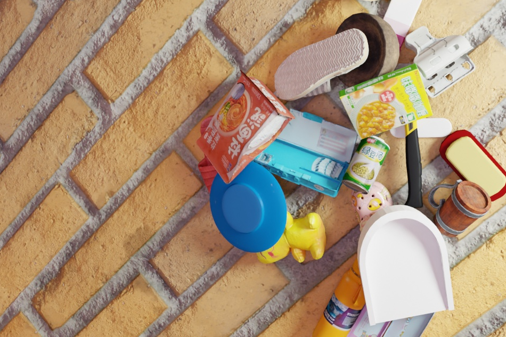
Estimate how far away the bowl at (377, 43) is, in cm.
106.2
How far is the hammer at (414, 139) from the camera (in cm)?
108.8
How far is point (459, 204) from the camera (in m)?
1.02
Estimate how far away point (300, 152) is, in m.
1.11
